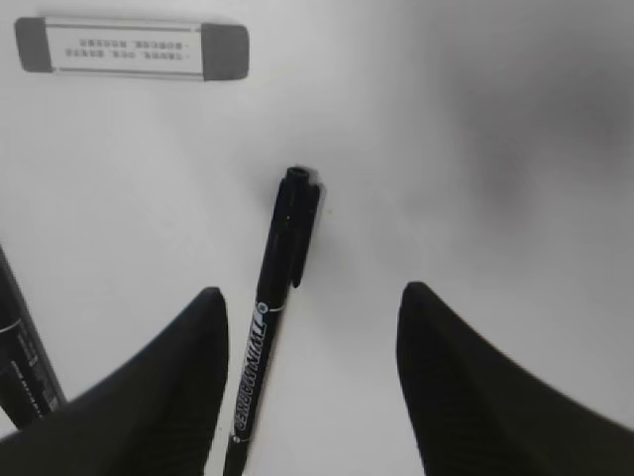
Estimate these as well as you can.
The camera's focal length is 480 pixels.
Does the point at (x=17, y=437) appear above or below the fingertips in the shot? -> The point at (x=17, y=437) appears below the fingertips in the shot.
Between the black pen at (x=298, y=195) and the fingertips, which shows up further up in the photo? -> In the photo, the black pen at (x=298, y=195) appears further up.
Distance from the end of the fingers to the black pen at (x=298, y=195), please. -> 1.8 in in a straight line.
